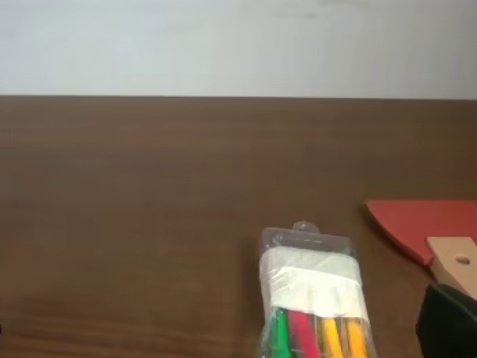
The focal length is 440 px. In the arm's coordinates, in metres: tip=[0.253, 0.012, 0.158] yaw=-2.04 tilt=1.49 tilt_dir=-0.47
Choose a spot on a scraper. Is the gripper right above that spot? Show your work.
Scraper: at (440, 238)
Spot straight below the gripper: below the image
Error right in the image ≈ 0.178 m
Error up in the image ≈ 0.193 m
Image right, in the arm's axes = (cos(yaw), sin(yaw)) = (cos(-2.04), sin(-2.04)) = (-0.452, -0.892)
Image up, in the arm's axes = (-sin(yaw), cos(yaw)) = (0.892, -0.452)
Move = error right × image right + error up × image up = 0.178 × (-0.452, -0.892) + 0.193 × (0.892, -0.452) = (0.092, -0.246) m
Target = tip + move = (0.253, 0.012) + (0.092, -0.246) = (0.345, -0.234) m
Length of the move = √(0.092² + (-0.246)²) = 0.263 m
Lined up (within 0.02 m)? 0.263 ≥ 0.02, so no
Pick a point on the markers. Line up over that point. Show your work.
Markers: at (318, 317)
Spot straight below the gripper: below the image
Error right in the image ≈ 0.065 m
Error up in the image ≈ 0.110 m
Image right, in the arm's axes = (cos(yaw), sin(yaw)) = (cos(-2.04), sin(-2.04)) = (-0.452, -0.892)
Image up, in the arm's axes = (-sin(yaw), cos(yaw)) = (0.892, -0.452)
Move = error right × image right + error up × image up = 0.065 × (-0.452, -0.892) + 0.110 × (0.892, -0.452) = (0.069, -0.108) m
Target = tip + move = (0.253, 0.012) + (0.069, -0.108) = (0.322, -0.096) m
Length of the move = √(0.069² + (-0.108)²) = 0.128 m
Already lined up (within 0.02 m)? 0.128 ≥ 0.02, so no
